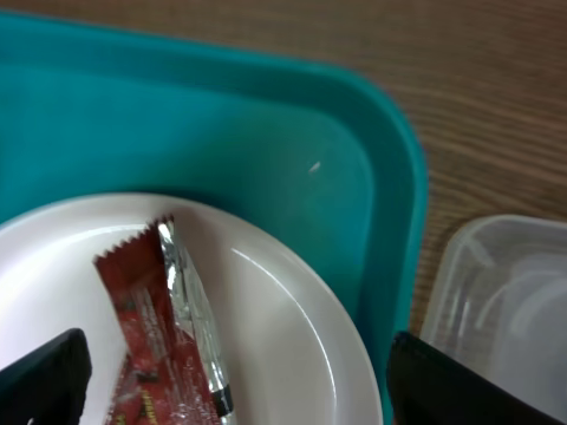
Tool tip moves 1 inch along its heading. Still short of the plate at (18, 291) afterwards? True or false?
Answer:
true
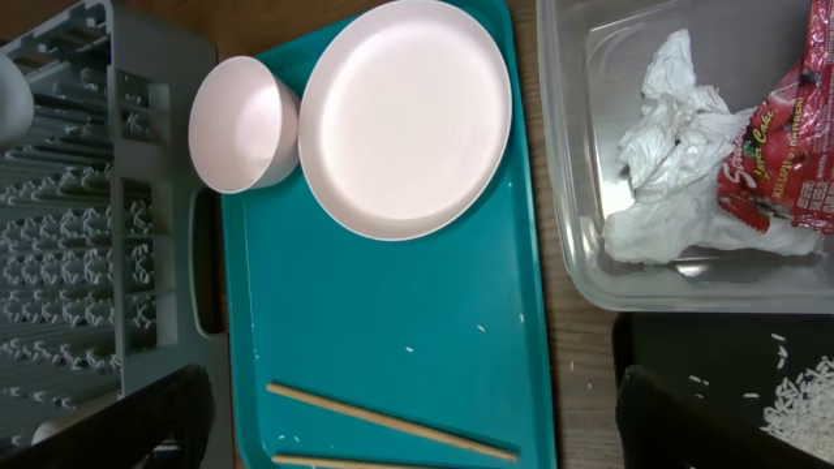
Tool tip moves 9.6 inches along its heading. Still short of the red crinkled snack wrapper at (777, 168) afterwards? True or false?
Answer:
false
